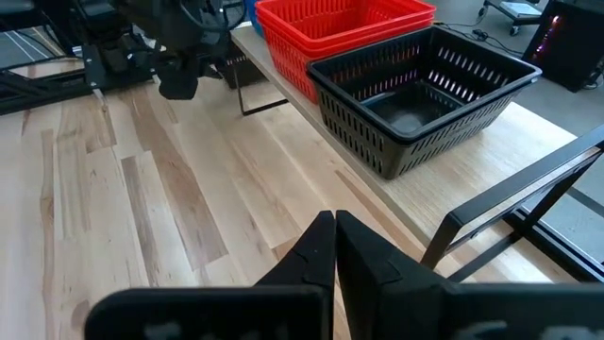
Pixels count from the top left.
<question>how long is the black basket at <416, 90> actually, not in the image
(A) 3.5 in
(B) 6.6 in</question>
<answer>B</answer>
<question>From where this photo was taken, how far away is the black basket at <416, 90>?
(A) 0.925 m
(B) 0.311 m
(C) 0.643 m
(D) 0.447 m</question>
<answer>B</answer>
